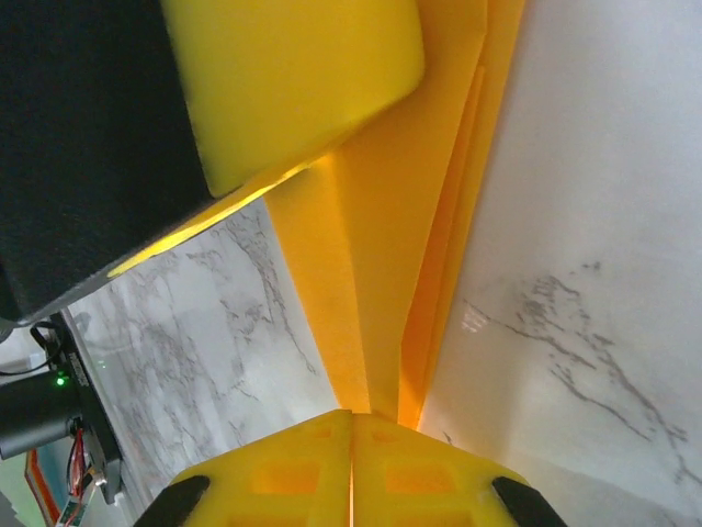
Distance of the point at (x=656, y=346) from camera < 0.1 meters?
Yes.
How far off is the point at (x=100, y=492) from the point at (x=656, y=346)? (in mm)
475 millimeters.
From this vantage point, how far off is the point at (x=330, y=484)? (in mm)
62 millimeters.
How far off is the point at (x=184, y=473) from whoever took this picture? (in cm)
6.5 centimeters.
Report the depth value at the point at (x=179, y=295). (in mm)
178 millimeters.
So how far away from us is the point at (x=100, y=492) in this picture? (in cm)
39.3 centimeters.
